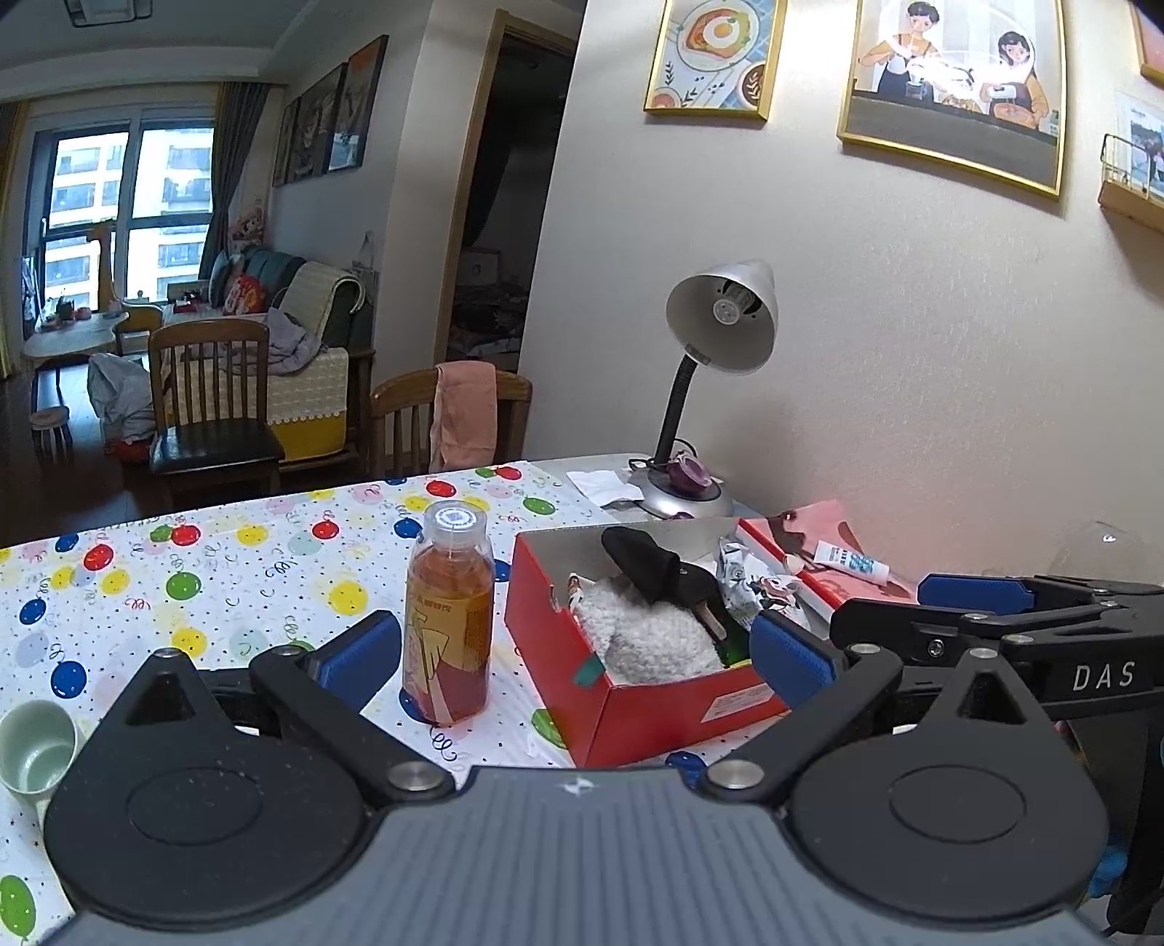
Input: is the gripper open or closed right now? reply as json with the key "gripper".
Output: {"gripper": "open"}
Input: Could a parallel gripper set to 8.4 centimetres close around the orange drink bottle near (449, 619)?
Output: yes
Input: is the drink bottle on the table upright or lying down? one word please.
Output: upright
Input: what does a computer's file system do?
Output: it organizes how files are stored, named and found on a drive.
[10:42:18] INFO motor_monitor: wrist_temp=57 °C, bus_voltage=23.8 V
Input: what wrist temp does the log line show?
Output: 57 °c
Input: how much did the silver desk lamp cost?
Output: i can't tell the lamp's price from a photo.
